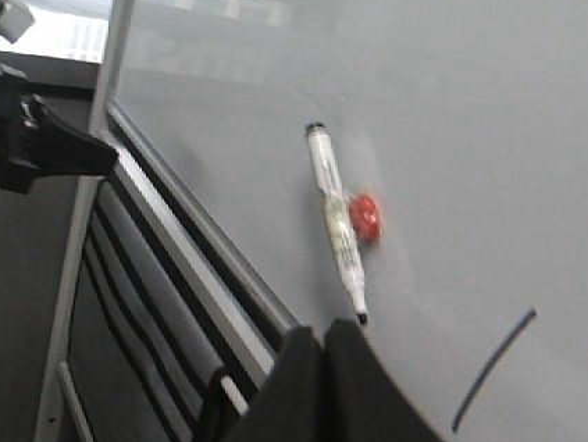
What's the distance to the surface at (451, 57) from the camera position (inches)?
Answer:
14.1
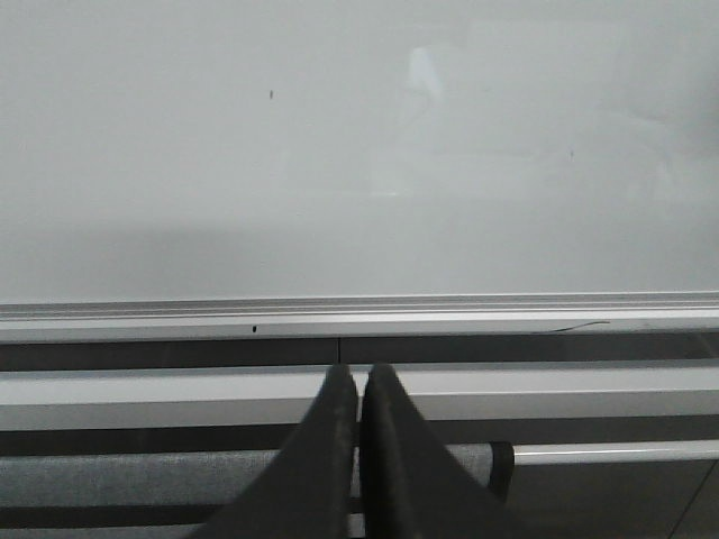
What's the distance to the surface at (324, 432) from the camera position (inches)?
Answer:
3.3
